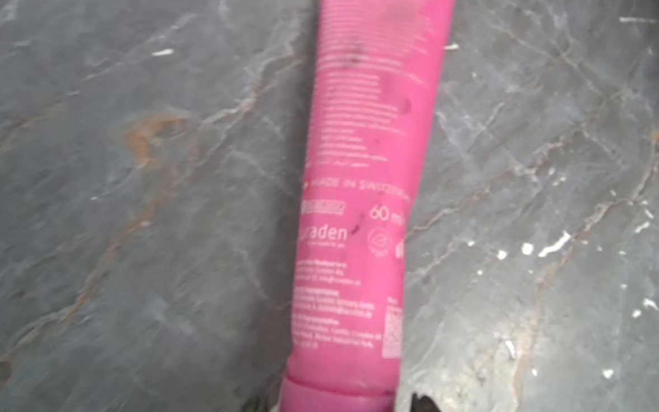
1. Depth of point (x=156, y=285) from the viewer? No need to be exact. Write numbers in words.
eleven centimetres
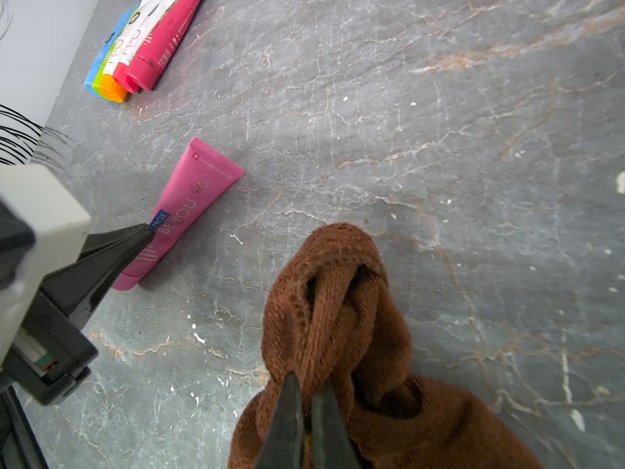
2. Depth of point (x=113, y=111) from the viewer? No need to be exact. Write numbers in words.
thirty-six centimetres
